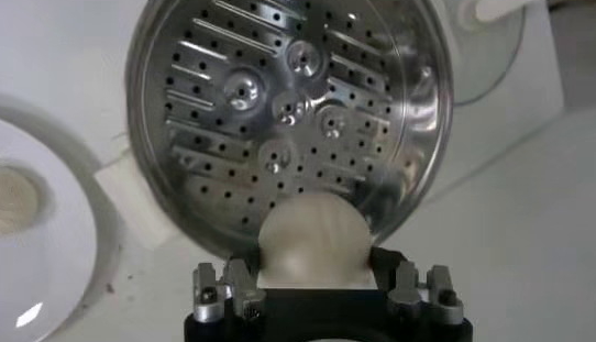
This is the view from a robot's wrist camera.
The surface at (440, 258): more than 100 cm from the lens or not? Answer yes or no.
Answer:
no
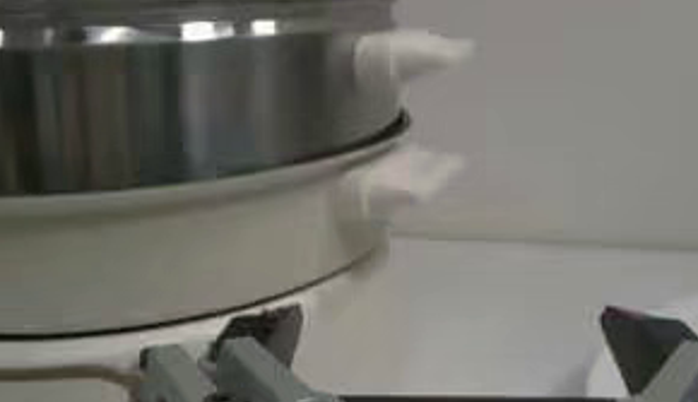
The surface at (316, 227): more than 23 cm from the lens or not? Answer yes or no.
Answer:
yes
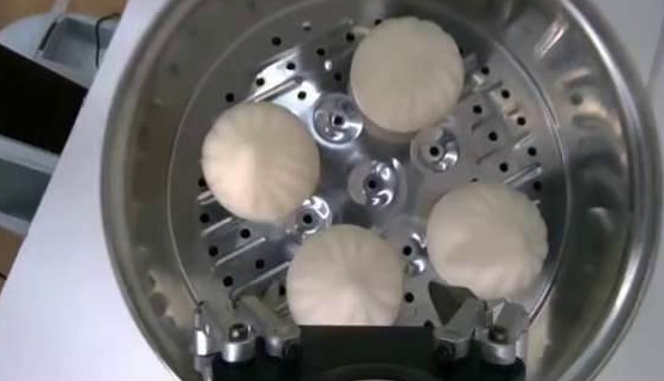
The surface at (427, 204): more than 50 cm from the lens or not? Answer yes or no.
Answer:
no
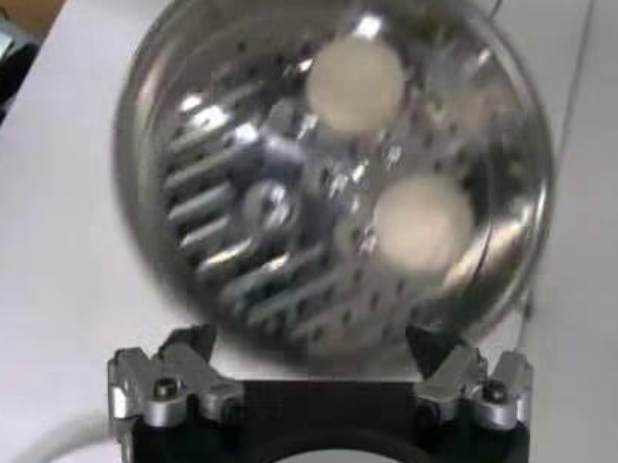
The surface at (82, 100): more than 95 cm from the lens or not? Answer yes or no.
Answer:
no
